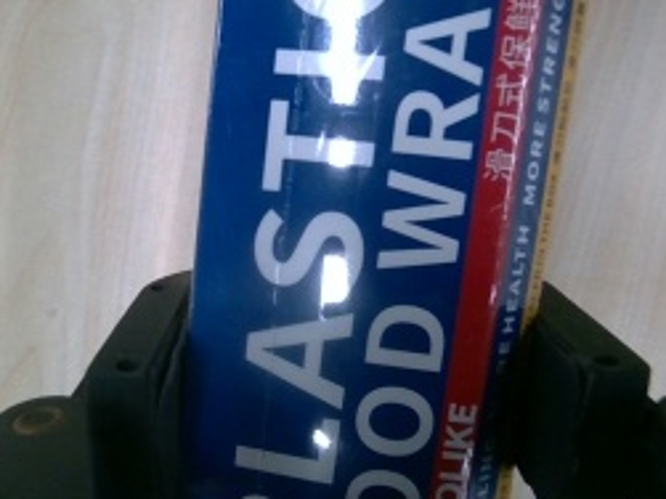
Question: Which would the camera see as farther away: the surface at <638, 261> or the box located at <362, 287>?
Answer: As for the surface at <638, 261> and the box located at <362, 287>, the farther away is the surface at <638, 261>.

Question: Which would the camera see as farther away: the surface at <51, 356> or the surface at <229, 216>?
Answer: As for the surface at <51, 356> and the surface at <229, 216>, the farther away is the surface at <51, 356>.

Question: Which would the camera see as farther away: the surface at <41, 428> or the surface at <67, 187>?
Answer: As for the surface at <41, 428> and the surface at <67, 187>, the farther away is the surface at <67, 187>.

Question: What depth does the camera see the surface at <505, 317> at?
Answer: The camera sees the surface at <505, 317> at a depth of 70 mm.

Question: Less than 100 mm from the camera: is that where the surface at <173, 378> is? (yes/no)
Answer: yes

